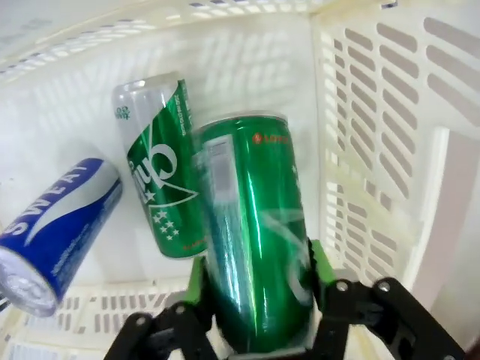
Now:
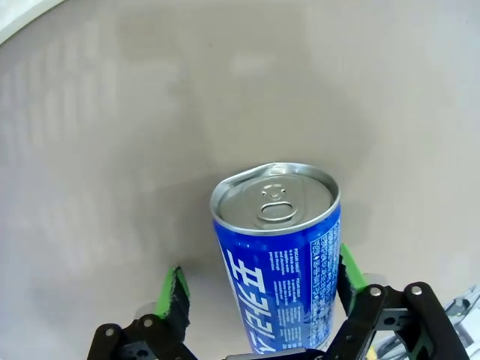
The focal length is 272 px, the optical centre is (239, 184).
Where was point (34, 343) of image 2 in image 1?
out of view
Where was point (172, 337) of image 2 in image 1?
on the gripper
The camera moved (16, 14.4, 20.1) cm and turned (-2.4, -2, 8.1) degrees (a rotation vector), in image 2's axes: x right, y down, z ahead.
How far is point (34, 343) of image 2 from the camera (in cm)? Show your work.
In image 1: out of view, so can't triangulate
Estimated depth ≈ 18.4 cm
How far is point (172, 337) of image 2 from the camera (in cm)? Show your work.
In image 1: it moves with the camera, so can't triangulate
Estimated depth ≈ 8.2 cm
